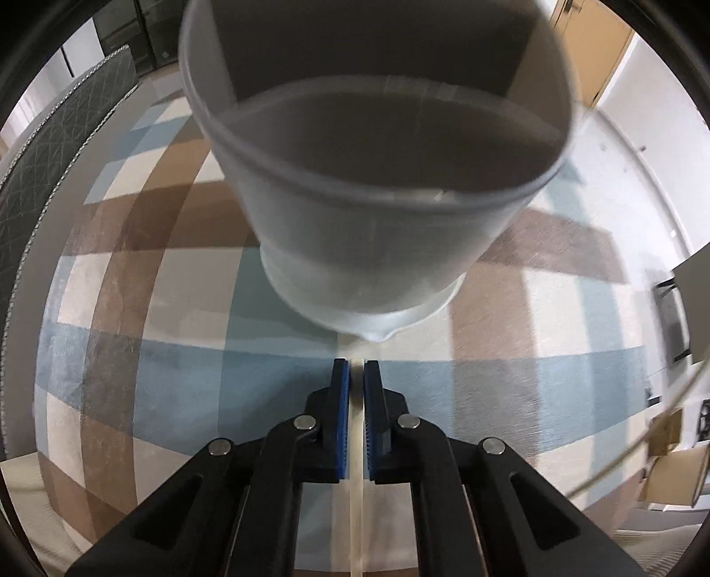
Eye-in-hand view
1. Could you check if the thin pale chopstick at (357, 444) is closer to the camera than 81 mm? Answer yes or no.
No
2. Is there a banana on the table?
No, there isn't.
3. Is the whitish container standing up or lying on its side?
It is standing upright.
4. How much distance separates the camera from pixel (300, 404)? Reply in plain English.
Its depth is about 129 mm.
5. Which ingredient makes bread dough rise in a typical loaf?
Yeast
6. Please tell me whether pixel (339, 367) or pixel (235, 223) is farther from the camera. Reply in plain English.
Pixel (235, 223) is more distant.
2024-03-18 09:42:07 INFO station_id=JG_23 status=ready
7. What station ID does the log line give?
JG_23
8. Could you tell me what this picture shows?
A black two-fingered gripper holds a thin pale stick over a table with a checked covering, just in front of a whitish container.
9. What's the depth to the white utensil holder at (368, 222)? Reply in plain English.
52 mm, roughly.
